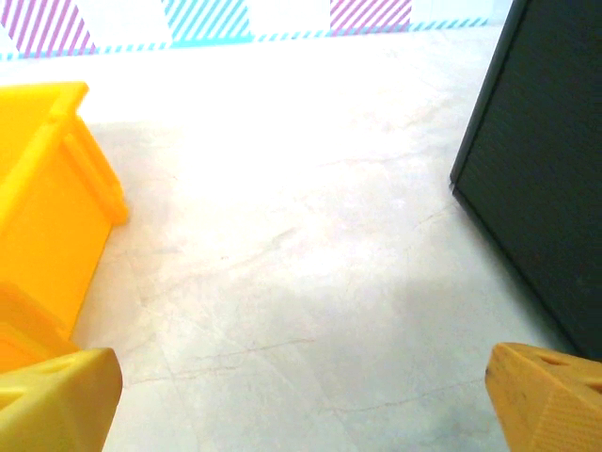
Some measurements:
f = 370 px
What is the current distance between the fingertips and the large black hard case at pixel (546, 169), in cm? 12.5
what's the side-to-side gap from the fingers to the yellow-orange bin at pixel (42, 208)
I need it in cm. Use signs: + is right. -11.5
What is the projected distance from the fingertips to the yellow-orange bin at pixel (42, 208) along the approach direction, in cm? 8.2
